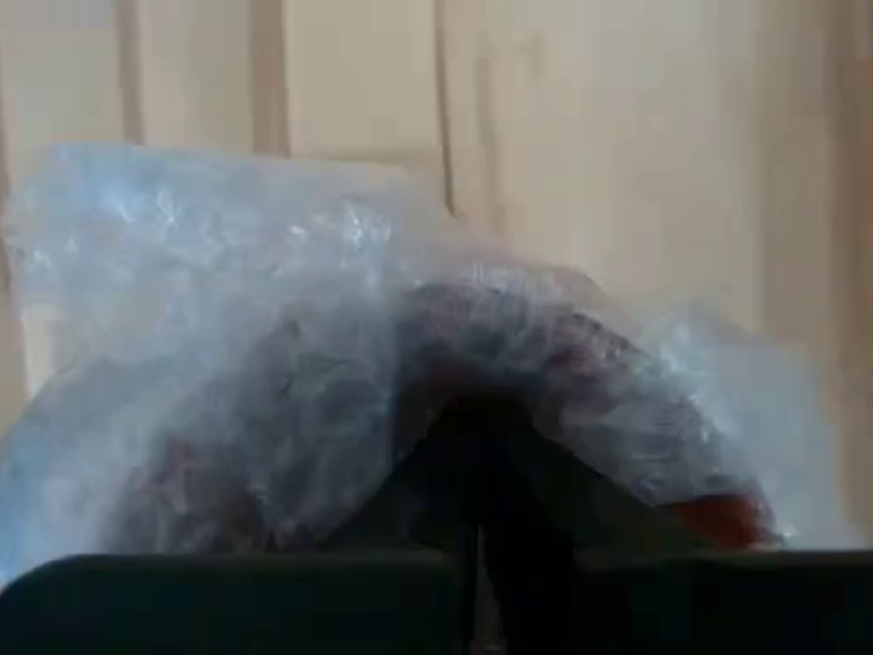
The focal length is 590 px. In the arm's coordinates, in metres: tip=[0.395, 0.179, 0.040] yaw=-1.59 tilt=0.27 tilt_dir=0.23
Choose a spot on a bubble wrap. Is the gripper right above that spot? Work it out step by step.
Bubble wrap: pixel (304, 353)
Going straight down, the gripper lands at: (482, 384)
Error right in the picture ≈ -0.037 m
Error up in the picture ≈ 0.012 m
Picture right, in the arm's axes = (cos(yaw), sin(yaw)) = (cos(-1.59), sin(-1.59)) = (-0.019, -1.000)
Picture up, in the arm's axes = (-sin(yaw), cos(yaw)) = (1.000, -0.019)
Move = error right × picture right + error up × picture up = -0.037 × (-0.019, -1.000) + 0.012 × (1.000, -0.019) = (0.013, 0.037) m
Target = tip + move = (0.395, 0.179) + (0.013, 0.037) = (0.408, 0.216) m
Distance to move = √(0.013² + 0.037²) = 0.039 m
Lined up (within 0.02 m)? 0.039 ≥ 0.02, so no
